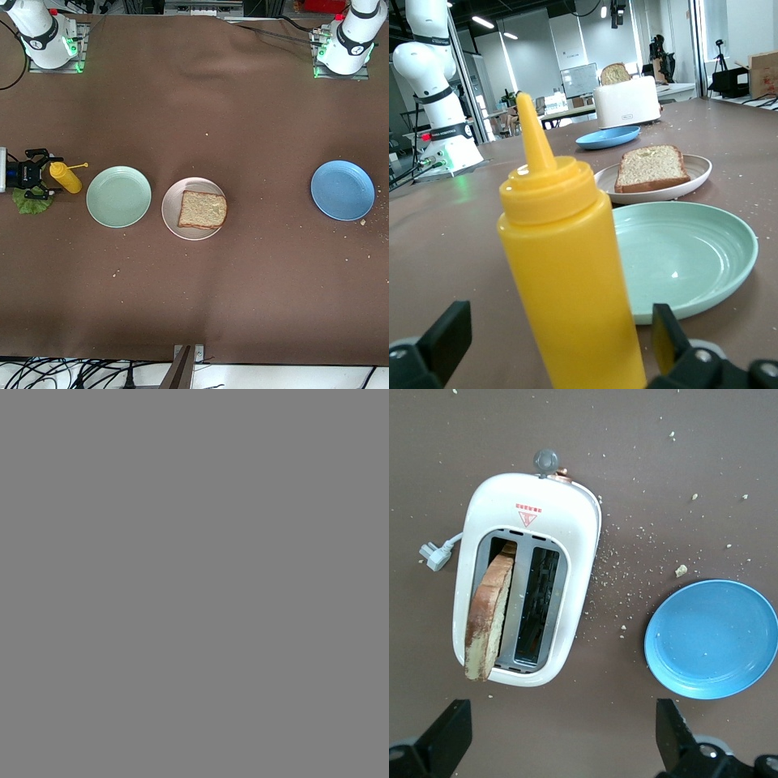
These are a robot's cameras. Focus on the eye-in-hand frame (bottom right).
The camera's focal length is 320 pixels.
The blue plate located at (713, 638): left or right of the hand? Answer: The blue plate located at (713, 638)? right.
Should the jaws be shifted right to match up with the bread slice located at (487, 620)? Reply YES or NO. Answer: NO
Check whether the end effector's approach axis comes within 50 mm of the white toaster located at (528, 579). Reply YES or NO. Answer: NO
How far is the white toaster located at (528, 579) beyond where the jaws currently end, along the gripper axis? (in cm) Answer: 14.9 cm in the pointing direction.
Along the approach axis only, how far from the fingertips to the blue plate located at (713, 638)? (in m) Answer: The blue plate located at (713, 638): 0.315 m.
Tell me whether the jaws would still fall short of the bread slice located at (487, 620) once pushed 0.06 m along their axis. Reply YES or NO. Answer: YES
